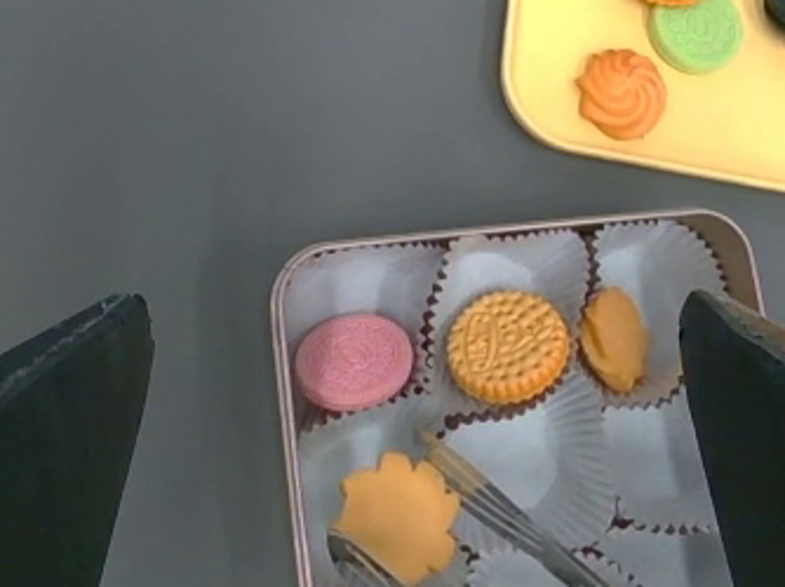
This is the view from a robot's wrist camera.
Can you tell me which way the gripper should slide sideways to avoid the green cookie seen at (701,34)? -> left
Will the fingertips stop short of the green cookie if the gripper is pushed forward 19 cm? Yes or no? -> yes
